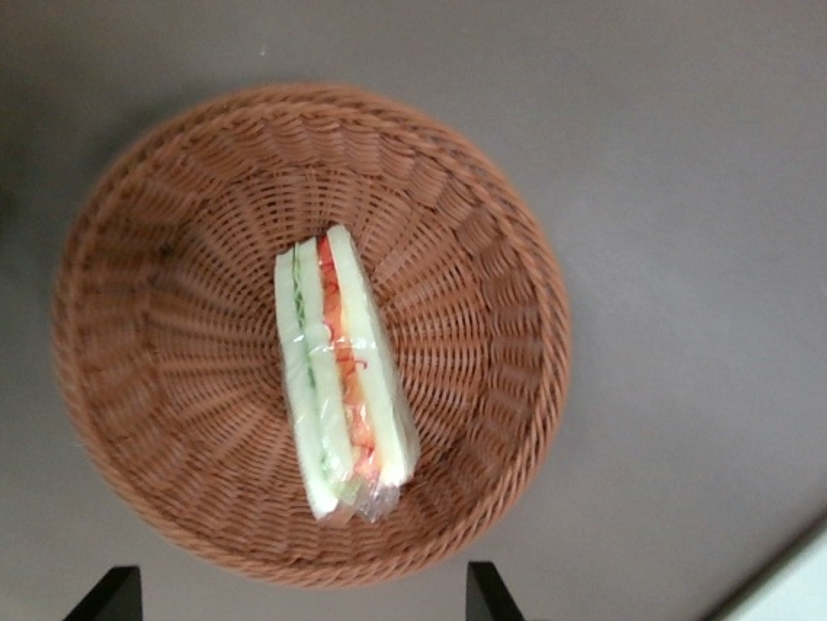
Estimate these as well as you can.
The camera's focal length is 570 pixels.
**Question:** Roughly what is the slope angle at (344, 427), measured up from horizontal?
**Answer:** About 27 deg

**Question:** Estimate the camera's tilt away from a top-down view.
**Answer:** About 10 deg

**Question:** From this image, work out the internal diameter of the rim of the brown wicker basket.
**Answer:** About 267 millimetres

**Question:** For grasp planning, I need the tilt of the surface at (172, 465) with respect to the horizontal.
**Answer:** About 53 deg

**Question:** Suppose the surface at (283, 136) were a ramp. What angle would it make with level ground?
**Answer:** About 61 deg

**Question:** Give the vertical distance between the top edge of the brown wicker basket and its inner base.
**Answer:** About 51 millimetres

